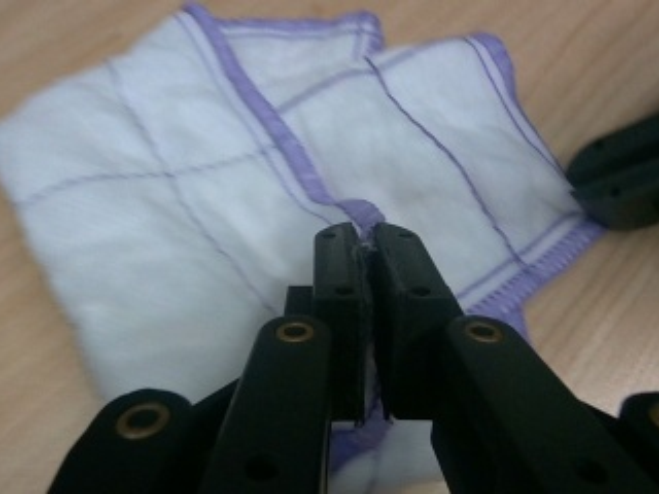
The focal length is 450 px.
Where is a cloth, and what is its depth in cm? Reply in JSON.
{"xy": [258, 130], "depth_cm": 15.7}
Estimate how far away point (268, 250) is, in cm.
13.1
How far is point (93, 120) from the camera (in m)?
0.15
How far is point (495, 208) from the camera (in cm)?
14.4
